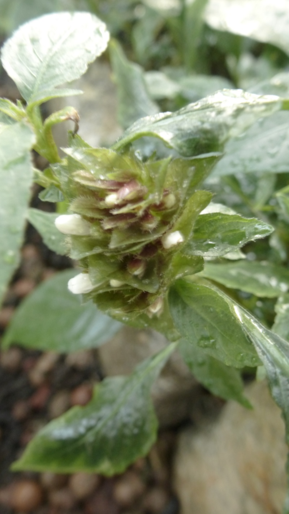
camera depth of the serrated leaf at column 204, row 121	13.9 centimeters
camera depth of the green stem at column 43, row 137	15.7 centimeters
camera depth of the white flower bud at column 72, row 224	15.3 centimeters
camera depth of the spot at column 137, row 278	15.3 centimeters
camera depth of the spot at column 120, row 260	15.4 centimeters
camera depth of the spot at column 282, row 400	15.8 centimeters
